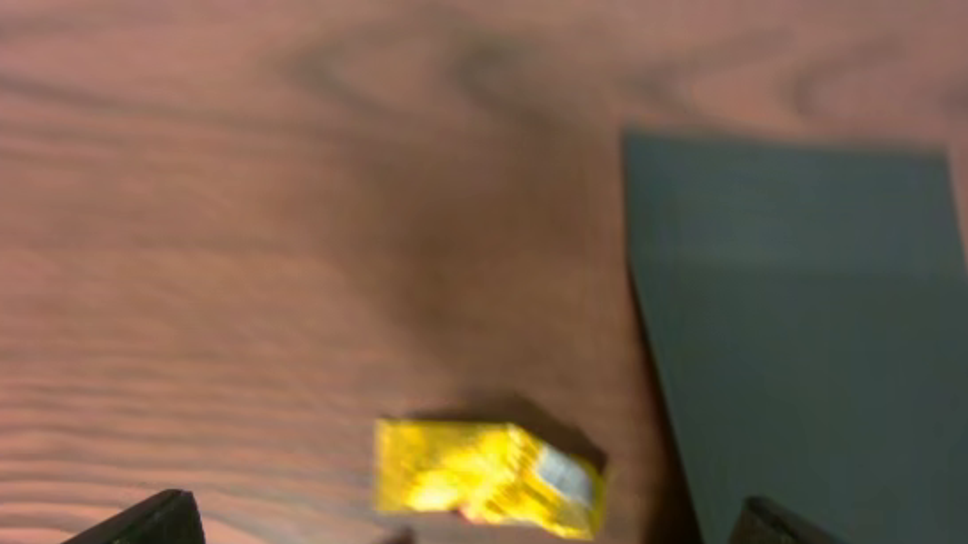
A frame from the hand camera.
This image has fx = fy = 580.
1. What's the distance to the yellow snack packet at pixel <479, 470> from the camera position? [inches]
10.0
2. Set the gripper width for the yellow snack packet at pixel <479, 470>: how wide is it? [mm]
47
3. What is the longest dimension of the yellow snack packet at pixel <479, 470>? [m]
0.104
